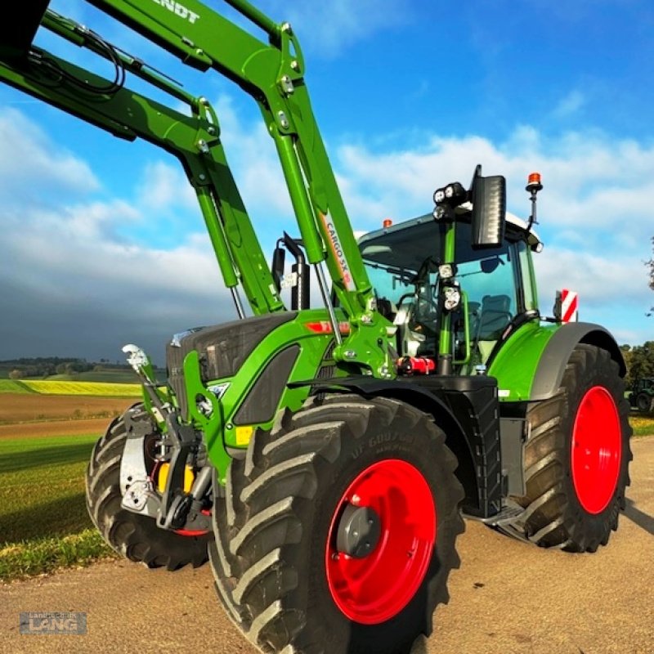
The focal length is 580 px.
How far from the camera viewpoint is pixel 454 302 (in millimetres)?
3844

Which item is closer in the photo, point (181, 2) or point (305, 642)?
point (305, 642)

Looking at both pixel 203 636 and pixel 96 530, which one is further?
pixel 96 530

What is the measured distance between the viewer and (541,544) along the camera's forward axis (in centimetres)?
409

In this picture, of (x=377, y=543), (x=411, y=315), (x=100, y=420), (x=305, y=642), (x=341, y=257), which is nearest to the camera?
(x=305, y=642)

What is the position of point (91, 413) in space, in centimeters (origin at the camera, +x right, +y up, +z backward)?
(-1750, -642, -4303)

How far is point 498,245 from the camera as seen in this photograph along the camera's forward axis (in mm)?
3328

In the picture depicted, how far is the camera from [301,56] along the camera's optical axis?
3381mm

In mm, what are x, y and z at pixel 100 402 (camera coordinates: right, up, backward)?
(-19758, -6586, -50344)

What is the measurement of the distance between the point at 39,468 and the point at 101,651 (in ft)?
46.5

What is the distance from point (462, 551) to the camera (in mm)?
4230

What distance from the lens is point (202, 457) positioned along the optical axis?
10.3ft

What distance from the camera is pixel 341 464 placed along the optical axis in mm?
2547

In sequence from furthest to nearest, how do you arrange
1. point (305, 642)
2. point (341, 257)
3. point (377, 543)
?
point (341, 257) → point (377, 543) → point (305, 642)

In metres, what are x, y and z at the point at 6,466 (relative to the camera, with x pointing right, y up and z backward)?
(-9.41, -4.09, -16.95)

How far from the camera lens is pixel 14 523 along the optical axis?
6.79m

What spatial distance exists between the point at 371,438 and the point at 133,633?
1592mm

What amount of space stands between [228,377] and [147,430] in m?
0.66

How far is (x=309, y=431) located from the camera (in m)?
2.56

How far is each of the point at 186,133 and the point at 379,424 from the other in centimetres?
255

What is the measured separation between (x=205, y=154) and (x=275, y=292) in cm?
113

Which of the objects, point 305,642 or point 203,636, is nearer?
point 305,642

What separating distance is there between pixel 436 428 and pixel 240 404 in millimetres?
1059
